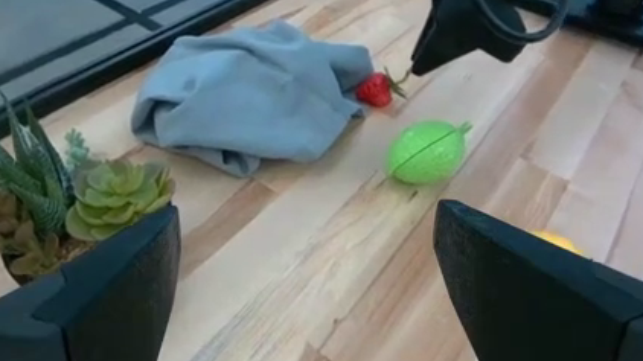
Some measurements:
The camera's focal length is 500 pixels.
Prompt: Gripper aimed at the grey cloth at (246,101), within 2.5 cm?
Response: no

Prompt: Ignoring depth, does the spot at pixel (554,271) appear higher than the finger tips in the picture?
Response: no

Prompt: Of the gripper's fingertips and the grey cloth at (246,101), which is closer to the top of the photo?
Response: the grey cloth at (246,101)

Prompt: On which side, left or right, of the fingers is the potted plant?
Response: left

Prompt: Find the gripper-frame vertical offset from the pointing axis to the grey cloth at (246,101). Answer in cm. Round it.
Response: down by 6 cm

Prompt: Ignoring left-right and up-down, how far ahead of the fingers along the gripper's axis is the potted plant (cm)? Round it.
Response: 14 cm

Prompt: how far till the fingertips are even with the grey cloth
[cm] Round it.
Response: 30 cm

